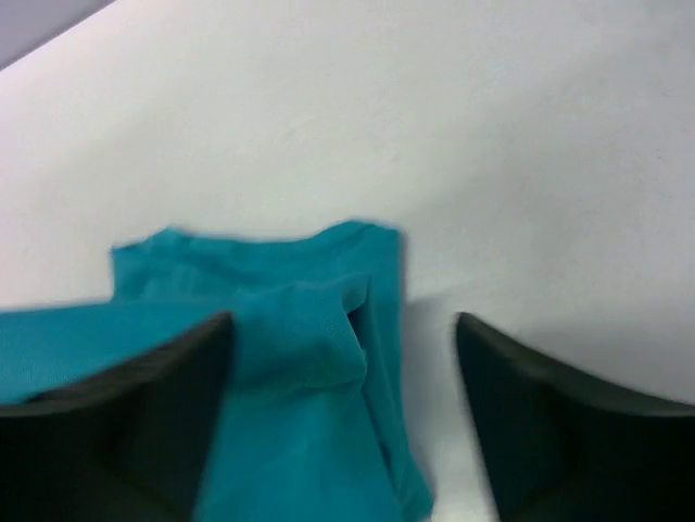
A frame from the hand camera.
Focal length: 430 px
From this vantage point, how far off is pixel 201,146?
Close to 330mm.
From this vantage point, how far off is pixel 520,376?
Close to 85mm.
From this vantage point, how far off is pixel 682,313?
Close to 211mm.
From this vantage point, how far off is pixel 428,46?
Close to 280mm.
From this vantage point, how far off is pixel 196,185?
Close to 325mm.
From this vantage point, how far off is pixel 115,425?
Close to 71mm.
